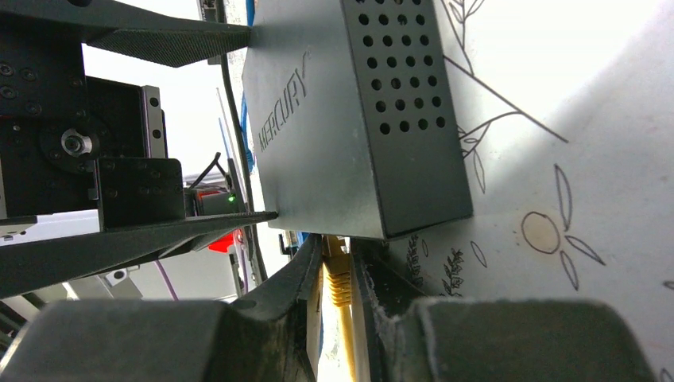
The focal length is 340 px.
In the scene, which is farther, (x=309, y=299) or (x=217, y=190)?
(x=217, y=190)

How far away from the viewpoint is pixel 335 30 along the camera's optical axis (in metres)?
0.080

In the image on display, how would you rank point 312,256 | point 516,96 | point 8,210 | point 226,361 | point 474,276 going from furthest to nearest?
point 8,210
point 312,256
point 474,276
point 516,96
point 226,361

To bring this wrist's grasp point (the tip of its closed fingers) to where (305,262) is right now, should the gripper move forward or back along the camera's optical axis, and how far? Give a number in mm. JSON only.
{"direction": "back", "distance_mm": 46}

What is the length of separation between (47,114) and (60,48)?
0.113 ft

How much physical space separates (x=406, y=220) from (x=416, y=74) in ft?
0.113

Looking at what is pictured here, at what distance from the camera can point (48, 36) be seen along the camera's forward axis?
0.161m

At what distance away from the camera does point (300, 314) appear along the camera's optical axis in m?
0.067

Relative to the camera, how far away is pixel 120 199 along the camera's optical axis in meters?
0.188

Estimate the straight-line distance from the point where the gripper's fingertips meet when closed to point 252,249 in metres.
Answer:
0.491

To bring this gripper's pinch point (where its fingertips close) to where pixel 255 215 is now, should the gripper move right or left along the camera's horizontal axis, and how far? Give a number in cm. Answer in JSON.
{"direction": "left", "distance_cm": 4.3}

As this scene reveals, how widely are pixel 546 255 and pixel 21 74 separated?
21.5cm

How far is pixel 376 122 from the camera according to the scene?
0.076 m

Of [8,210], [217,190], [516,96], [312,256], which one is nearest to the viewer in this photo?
[516,96]

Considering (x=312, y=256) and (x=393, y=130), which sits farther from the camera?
(x=312, y=256)

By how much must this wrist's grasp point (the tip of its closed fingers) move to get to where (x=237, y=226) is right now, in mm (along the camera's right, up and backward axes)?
(-52, 2, -26)

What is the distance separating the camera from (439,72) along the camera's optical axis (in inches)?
3.26

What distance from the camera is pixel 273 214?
17.8 centimetres

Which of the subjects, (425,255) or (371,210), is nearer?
(371,210)

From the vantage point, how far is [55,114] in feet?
0.538

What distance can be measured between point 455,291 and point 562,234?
3.9cm

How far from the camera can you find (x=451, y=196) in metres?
0.081

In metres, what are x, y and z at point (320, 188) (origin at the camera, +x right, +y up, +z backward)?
(-0.006, 0.002, -0.107)

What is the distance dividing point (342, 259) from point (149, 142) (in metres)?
0.150

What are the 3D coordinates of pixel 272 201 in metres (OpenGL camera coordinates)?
(-0.036, -0.004, -0.185)

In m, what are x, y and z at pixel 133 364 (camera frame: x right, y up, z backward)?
(-0.018, -0.015, -0.030)

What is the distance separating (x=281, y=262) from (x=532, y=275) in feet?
0.979
